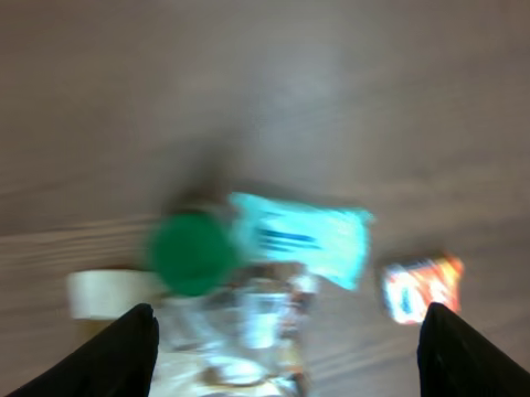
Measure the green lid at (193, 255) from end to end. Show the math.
Real size ≈ 6.1 cm
Edges: (163, 221), (219, 285)
Size in the image = √((219 − 163)² + (285 − 221)²) = 85 px
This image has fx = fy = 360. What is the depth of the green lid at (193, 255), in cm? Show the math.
Depth = focal length × real size ÷ size in the image = 360 × 6.1 ÷ 85 = 25.8 cm
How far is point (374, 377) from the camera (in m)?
0.370
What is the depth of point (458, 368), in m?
0.076
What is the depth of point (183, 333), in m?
0.349
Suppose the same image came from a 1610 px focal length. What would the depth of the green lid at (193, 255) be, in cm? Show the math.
Depth = focal length × real size ÷ size in the image = 1610 × 6.1 ÷ 85 = 115.5 cm
